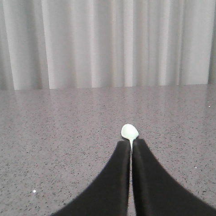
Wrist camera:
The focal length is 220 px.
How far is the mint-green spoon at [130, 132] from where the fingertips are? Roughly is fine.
12 inches
